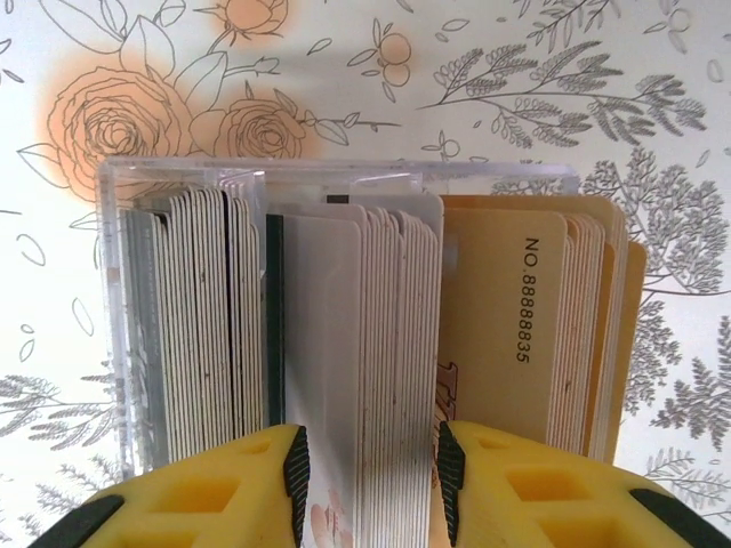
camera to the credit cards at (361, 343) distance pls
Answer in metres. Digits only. 0.082
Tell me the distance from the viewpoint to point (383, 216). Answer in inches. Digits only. 3.1
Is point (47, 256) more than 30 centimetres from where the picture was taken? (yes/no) No.
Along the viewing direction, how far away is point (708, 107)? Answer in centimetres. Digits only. 16.8
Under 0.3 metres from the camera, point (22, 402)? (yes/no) Yes.
